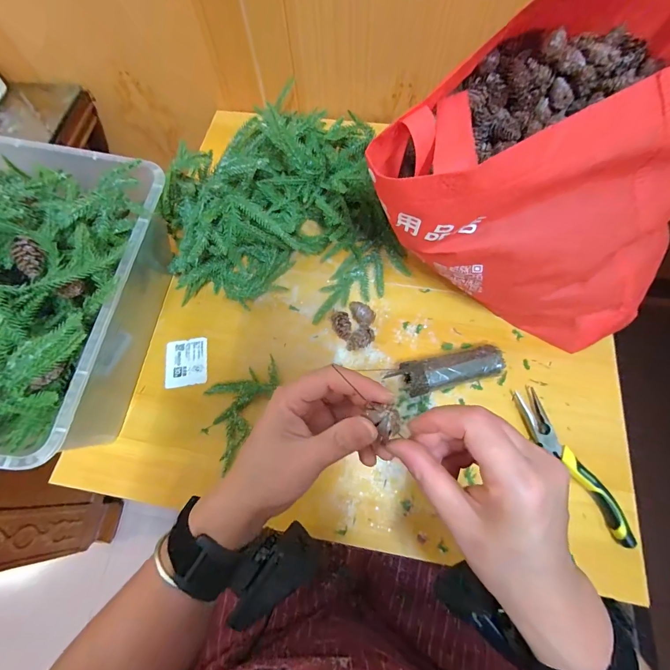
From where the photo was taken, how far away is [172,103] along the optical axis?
619mm

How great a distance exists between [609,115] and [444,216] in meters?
0.13

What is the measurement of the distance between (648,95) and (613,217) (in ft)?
0.32

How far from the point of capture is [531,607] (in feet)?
0.58

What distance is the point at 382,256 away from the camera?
0.47 m

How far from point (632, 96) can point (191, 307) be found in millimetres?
464

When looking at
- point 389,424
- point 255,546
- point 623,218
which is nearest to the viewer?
point 389,424

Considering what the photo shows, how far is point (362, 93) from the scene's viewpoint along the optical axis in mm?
542

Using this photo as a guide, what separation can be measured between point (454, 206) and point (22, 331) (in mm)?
349

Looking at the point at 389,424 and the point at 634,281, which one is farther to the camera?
the point at 634,281

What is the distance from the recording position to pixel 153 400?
405 mm

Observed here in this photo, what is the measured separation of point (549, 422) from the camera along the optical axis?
1.205 feet

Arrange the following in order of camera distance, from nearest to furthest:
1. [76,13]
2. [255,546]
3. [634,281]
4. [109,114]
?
[255,546]
[634,281]
[76,13]
[109,114]

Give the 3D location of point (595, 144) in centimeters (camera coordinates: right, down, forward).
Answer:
(19.6, -14.4, 26.3)

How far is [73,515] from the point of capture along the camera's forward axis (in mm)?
678

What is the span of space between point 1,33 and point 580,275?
92.2 centimetres

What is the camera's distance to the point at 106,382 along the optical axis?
38.2 cm

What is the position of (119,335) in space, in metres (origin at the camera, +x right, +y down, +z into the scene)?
(-0.242, 0.000, 0.392)

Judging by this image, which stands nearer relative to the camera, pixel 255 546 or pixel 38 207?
pixel 255 546

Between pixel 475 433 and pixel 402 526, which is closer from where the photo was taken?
pixel 475 433

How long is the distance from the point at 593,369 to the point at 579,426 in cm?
7.1

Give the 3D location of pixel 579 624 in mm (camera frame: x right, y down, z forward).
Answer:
(124, 147, 178)

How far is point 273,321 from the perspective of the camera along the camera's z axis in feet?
1.43
